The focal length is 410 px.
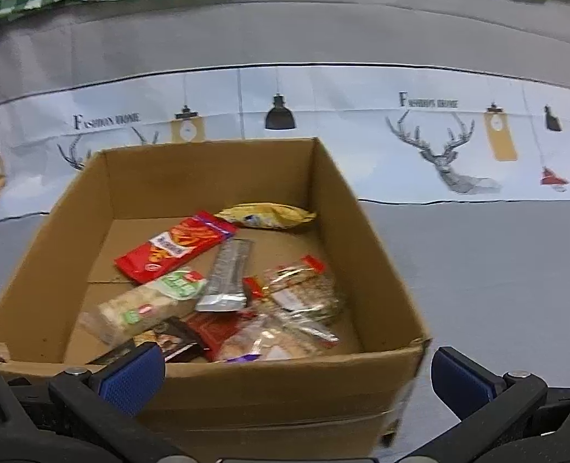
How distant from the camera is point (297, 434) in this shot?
0.234 metres

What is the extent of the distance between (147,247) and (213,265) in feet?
0.266

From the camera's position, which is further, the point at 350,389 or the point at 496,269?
the point at 496,269

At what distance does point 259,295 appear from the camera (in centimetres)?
34.6

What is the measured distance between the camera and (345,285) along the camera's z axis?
1.216 ft

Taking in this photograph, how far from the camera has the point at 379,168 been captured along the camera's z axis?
69.6 centimetres

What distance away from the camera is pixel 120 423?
0.068m

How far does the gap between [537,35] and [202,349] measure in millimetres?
953

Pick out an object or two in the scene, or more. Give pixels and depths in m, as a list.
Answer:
- silver bar [227,281]: 0.369 m
- green label [143,306]: 0.339 m
- yellow bag [266,215]: 0.485 m
- printed backrest cover [302,102]: 0.712 m
- sofa seat [548,279]: 0.448 m
- red pack [175,254]: 0.436 m

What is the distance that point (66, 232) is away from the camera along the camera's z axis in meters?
0.364

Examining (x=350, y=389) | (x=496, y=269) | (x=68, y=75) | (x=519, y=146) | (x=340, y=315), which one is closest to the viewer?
(x=350, y=389)

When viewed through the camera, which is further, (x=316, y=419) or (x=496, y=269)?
(x=496, y=269)

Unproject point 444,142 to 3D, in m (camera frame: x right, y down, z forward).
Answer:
(0.300, -0.172, 0.726)

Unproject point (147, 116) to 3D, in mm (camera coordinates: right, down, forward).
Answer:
(-245, -207, 686)

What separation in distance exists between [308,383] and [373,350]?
10.2 centimetres

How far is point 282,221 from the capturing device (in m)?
0.480

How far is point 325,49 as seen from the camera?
700 millimetres

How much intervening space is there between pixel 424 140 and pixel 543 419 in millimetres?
717
